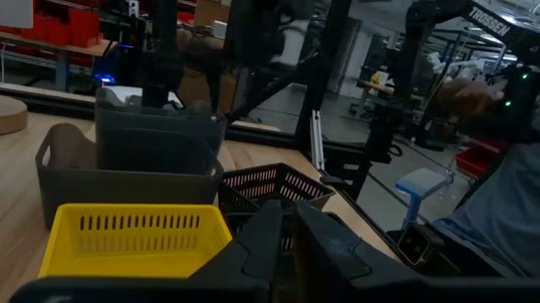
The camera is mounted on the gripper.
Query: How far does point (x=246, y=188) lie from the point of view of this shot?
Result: Close to 49.5cm.
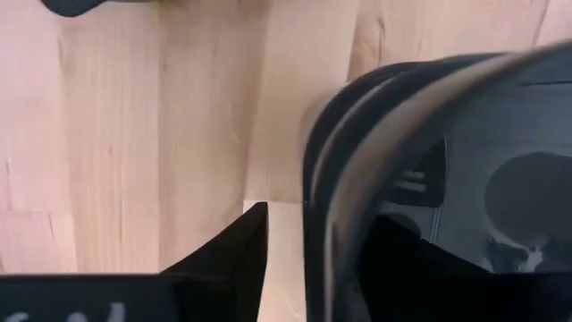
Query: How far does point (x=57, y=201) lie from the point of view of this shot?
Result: Close to 14.4cm.
